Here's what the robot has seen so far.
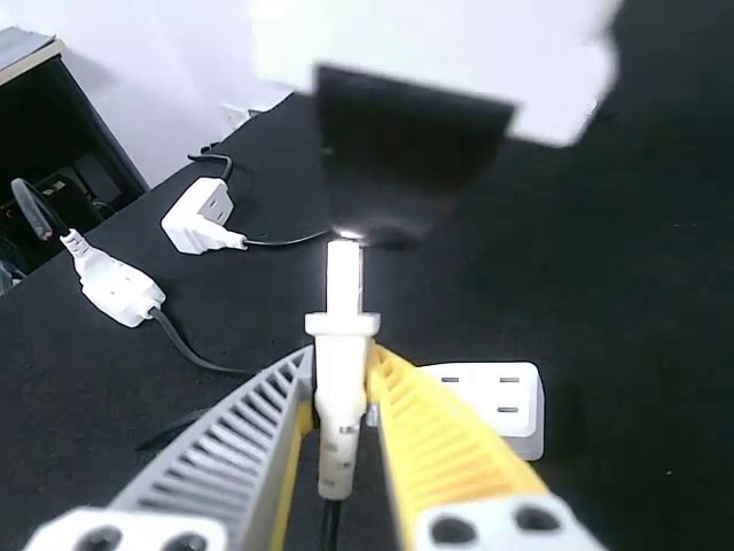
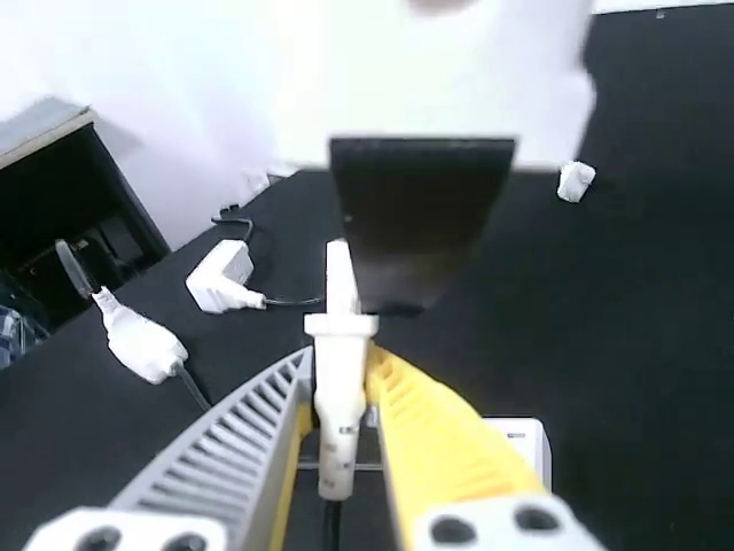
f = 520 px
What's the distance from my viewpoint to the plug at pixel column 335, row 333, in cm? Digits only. 11.9
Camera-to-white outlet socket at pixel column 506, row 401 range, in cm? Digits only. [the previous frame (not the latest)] 18.5
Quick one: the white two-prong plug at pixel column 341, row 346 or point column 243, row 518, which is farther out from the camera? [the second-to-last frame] white two-prong plug at pixel column 341, row 346
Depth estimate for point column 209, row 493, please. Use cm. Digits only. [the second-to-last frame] 8.2
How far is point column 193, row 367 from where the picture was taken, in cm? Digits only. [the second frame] 32.5
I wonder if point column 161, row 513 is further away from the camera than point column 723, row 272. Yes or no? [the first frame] no
